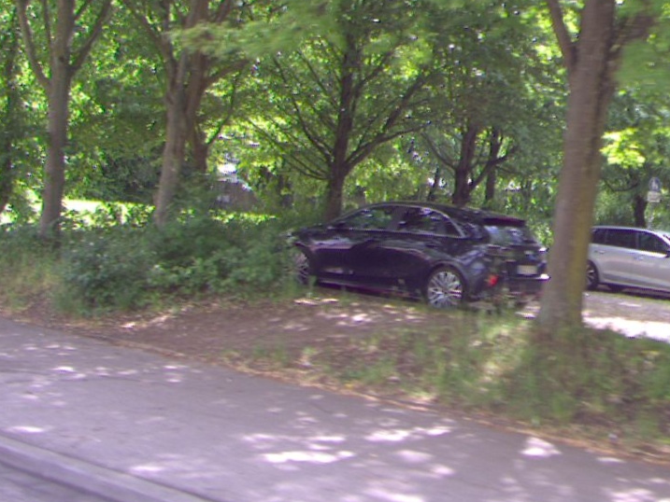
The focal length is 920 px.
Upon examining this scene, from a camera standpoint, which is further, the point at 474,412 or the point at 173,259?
the point at 173,259

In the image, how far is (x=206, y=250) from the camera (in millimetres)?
12042

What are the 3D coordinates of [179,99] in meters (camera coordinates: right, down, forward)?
(-1.87, -1.83, 12.48)

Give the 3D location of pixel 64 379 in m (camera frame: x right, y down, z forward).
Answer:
(-2.13, 1.02, 8.25)

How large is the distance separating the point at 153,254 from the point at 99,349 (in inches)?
82.8

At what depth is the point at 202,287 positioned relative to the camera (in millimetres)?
11907

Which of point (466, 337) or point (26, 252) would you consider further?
point (26, 252)

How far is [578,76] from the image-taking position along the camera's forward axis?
339 inches

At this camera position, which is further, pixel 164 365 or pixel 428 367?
pixel 164 365

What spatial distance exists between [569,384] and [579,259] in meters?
1.43

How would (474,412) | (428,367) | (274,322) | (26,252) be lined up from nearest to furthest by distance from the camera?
(474,412)
(428,367)
(274,322)
(26,252)

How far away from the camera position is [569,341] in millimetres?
8333

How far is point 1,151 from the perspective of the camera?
640 inches

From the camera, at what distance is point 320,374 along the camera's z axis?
28.4 feet

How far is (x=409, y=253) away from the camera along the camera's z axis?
12387mm

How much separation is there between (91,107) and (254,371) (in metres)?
11.2

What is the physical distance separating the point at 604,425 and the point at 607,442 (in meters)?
0.39

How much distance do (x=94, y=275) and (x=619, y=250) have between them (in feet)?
37.6

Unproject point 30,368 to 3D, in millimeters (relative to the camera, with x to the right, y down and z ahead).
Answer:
(-2511, 974, 8674)

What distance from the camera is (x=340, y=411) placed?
7.51 meters

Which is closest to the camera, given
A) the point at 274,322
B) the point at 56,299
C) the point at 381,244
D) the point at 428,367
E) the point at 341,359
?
the point at 428,367

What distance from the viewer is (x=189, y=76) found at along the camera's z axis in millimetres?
12639

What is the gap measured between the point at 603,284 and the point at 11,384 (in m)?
14.0
